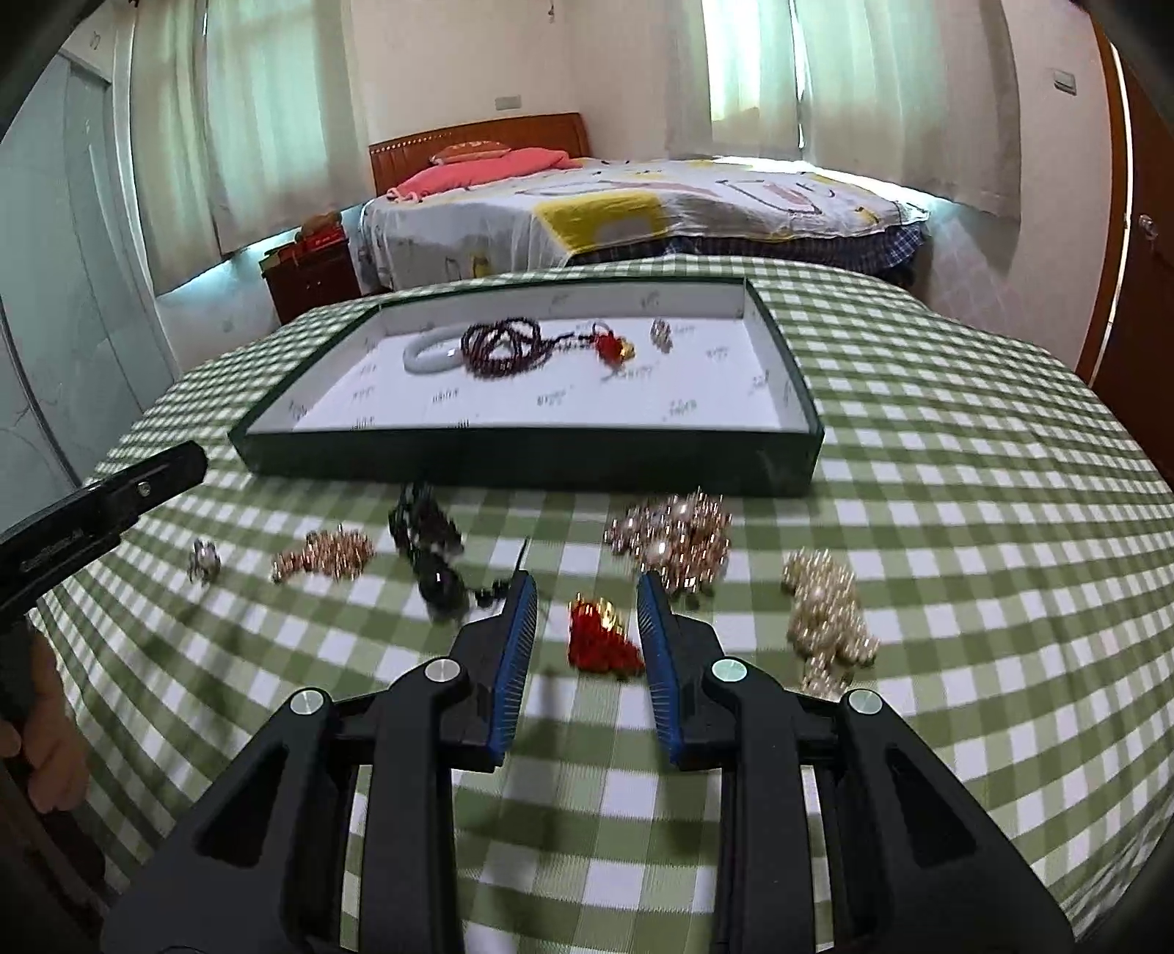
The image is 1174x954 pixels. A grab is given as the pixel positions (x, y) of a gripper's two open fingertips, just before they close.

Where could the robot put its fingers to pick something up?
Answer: [[761, 636], [872, 600]]

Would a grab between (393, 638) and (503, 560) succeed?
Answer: Yes

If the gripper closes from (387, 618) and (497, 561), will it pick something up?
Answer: Yes

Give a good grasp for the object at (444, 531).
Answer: [[365, 605], [520, 526]]

